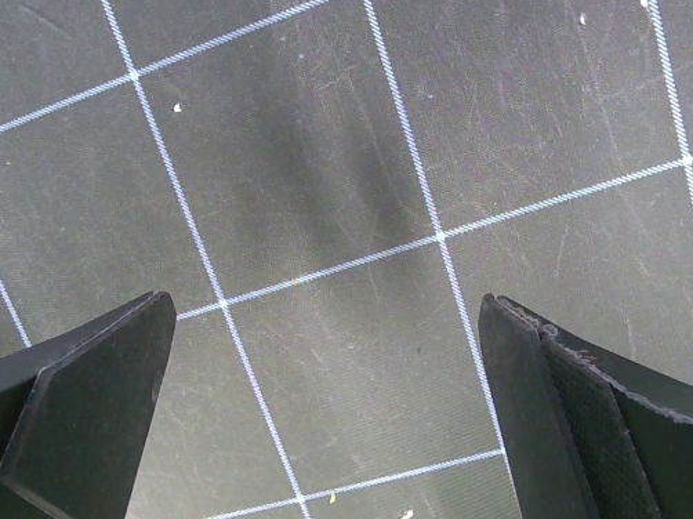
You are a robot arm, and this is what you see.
What distance separates point (501, 182) from the camera? Give it in cm. Leave out the unit. 23
What distance separates point (309, 349) from the camera? Give it in cm. Leave out the unit. 25
What distance separates point (159, 507) from the camera? Give it in cm. Leave out the unit. 28
What distance separates point (389, 496) from the camera? Give it in cm. Leave out the unit. 27
What distance separates point (663, 149) from the camera? Give it in cm. Leave out the unit. 22
What distance separates point (624, 58) from the camera? Give it in cm. Leave out the unit. 21
distance camera point (37, 239)
Give it in cm. Leave out the unit. 25
